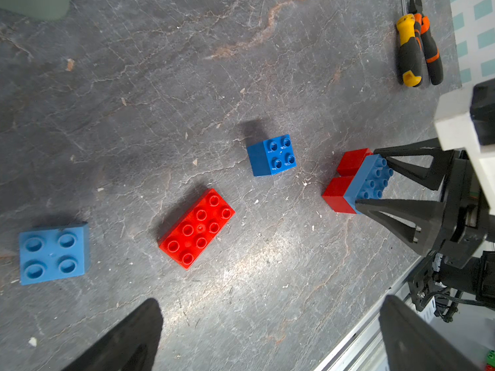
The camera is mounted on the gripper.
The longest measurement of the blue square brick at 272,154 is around 5 centimetres.
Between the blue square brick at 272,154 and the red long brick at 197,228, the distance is 9 centimetres.
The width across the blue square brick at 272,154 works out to 3 centimetres.
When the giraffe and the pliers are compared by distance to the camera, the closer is the giraffe.
